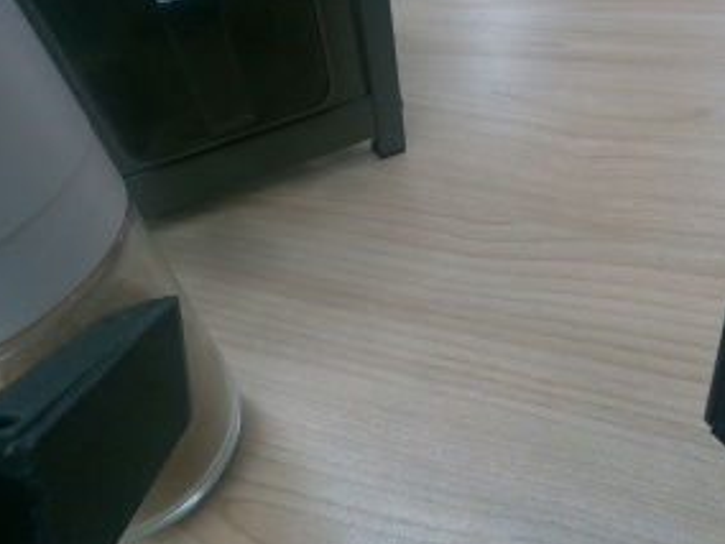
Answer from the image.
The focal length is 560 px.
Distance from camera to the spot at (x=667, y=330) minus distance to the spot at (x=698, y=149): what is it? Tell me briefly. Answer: -3.8cm.
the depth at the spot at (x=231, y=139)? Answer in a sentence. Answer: Its depth is about 14.3cm.
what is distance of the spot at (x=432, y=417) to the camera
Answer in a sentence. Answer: It's roughly 10.6cm from the lens.
